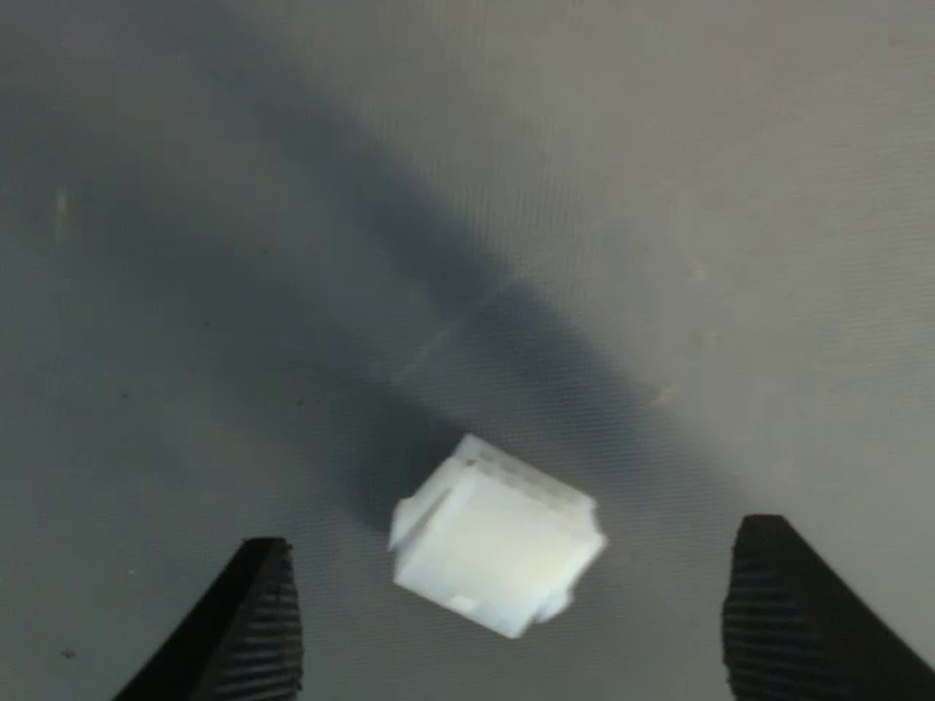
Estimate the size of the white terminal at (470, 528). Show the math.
Actual span ≈ 2.9 cm
Opposite edges: (409, 496), (576, 583)
Span in the image = √((576 − 409)² + (583 − 496)²) = 188 px
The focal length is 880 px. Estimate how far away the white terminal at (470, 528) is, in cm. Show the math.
Depth = focal length × actual span / span in the image = 880 × 2.9 / 188 = 13.6 cm
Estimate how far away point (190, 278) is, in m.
0.127
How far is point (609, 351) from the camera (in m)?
0.136
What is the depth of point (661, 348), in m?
0.136
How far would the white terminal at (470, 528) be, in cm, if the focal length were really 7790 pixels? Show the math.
Depth = focal length × actual span / span in the image = 7790 × 2.9 / 188 = 120.2 cm
